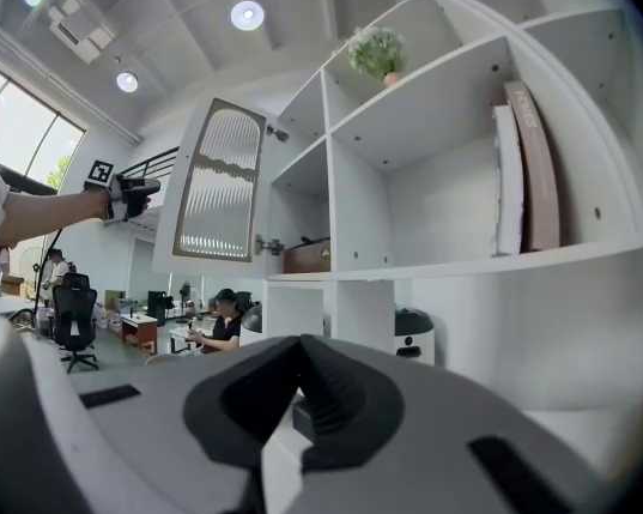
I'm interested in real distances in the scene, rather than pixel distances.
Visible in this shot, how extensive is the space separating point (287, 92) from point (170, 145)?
2.463 meters

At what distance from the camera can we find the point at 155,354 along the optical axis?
2240mm

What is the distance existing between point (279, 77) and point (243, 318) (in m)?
3.951

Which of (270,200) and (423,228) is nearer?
(423,228)

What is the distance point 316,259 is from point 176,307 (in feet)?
21.619

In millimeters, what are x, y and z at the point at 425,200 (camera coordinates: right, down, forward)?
(273, -142, 429)

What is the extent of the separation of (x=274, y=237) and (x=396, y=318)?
2.836 ft

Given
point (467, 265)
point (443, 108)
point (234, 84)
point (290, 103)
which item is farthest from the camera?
point (234, 84)

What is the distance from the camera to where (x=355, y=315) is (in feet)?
1.099

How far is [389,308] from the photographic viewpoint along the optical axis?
432 millimetres

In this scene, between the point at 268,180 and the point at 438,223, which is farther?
the point at 268,180

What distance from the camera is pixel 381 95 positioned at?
255 millimetres

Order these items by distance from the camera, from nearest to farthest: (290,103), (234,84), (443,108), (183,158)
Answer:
(443,108)
(183,158)
(290,103)
(234,84)

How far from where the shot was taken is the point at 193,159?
386 mm

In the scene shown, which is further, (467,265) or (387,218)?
(387,218)

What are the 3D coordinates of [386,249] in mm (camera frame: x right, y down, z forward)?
(165, -17, 451)

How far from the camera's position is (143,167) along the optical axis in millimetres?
2462

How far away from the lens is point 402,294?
1707 millimetres

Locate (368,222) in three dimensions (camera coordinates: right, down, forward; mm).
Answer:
(107, -78, 403)

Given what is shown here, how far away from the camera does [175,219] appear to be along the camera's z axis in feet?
1.169

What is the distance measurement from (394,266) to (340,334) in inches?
10.13

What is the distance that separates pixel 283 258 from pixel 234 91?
3988 mm

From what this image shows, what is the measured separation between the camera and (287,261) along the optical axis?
19.63 inches
